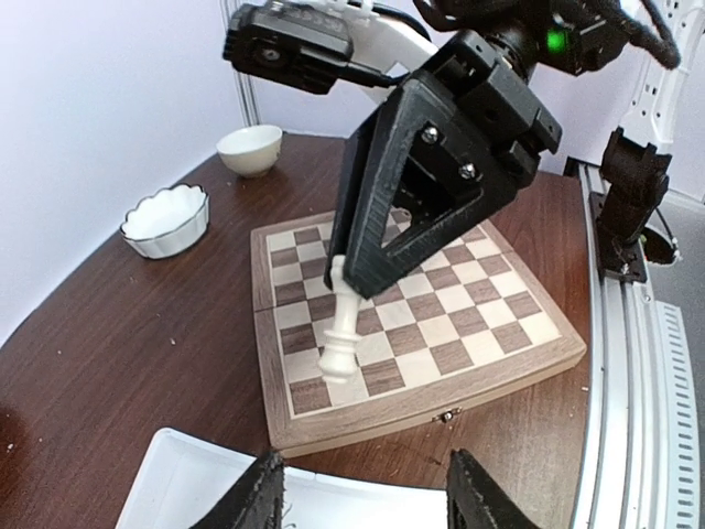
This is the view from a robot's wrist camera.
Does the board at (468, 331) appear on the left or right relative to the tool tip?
right
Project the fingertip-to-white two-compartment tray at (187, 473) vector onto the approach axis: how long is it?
0.100 meters
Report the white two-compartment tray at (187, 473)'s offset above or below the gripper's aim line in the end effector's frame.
0.168 meters down
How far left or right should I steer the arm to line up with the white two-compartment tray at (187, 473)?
0.148 meters to the left
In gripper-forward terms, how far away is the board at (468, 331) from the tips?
0.210 meters
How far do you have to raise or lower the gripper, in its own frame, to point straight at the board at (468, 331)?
0.091 meters down
